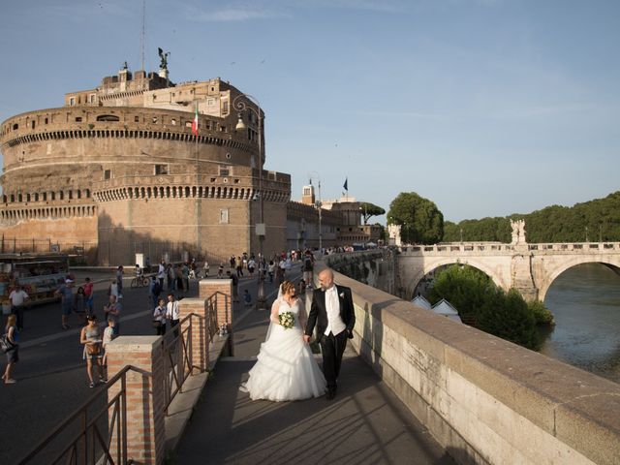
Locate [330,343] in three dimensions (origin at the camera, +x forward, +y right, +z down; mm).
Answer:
(5734, 230, 1227)

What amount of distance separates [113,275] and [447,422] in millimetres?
28504

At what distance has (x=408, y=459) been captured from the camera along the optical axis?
13.2 feet

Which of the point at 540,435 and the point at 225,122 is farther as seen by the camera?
the point at 225,122

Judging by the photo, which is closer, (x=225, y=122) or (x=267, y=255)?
(x=267, y=255)

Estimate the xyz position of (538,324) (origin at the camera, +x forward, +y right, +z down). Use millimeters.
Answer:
(39719, 17485, 7016)

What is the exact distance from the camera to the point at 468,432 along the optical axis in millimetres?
3650

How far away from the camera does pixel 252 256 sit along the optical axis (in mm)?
31078

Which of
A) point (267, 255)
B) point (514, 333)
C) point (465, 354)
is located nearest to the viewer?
point (465, 354)

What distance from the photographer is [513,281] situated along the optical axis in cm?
4844

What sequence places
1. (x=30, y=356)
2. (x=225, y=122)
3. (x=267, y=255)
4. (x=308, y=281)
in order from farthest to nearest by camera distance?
1. (x=225, y=122)
2. (x=267, y=255)
3. (x=308, y=281)
4. (x=30, y=356)

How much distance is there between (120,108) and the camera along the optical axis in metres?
46.5

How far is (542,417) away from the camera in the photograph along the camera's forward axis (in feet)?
8.63

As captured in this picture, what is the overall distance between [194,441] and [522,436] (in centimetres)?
284

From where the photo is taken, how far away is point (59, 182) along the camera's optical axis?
47.2 m

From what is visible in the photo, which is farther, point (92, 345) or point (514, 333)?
point (514, 333)

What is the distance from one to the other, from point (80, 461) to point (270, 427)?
1956 mm

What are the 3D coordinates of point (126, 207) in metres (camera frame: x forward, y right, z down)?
(37.00, -13.11, -1.76)

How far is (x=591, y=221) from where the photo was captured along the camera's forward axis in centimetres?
7694

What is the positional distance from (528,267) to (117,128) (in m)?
39.5

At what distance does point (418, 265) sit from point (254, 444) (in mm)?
49388

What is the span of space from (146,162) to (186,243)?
14092 mm

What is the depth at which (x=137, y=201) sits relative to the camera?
36.5 meters
